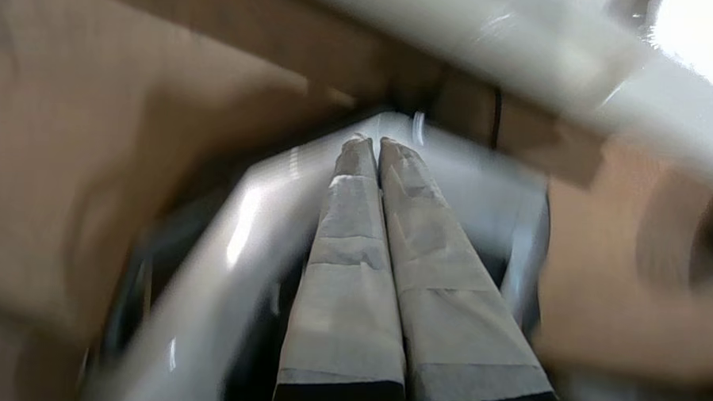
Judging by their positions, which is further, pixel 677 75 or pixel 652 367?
pixel 652 367

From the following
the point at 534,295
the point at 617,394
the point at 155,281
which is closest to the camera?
the point at 155,281

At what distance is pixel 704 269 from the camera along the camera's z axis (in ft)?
4.132

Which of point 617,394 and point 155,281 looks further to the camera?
point 617,394

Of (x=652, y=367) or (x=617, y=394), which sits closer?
(x=617, y=394)

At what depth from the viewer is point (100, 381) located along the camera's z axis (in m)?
0.538

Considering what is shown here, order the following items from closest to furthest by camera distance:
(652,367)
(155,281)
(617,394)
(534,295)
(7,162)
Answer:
(155,281) → (7,162) → (534,295) → (617,394) → (652,367)

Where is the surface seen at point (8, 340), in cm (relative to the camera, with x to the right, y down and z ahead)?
(-50.4, 20.3, 71.9)

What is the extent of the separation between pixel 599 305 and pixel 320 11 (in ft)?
2.996

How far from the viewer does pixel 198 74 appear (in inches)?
25.56

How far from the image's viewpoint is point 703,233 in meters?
1.187

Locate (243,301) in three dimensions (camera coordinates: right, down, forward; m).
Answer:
(-0.118, 0.104, 0.529)

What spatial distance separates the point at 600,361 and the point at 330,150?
110.1 cm

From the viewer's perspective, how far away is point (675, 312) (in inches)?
51.41

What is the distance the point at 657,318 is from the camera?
128.9 cm

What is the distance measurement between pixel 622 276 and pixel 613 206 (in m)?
0.209

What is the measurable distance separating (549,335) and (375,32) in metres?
0.801

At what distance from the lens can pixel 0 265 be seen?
66.7 cm

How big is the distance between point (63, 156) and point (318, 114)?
0.342 meters

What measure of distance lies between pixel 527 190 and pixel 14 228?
0.650 metres

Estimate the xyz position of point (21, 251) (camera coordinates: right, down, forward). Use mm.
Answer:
(-453, 69, 670)

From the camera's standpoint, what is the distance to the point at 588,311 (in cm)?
117.5

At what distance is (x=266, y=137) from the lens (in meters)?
0.720
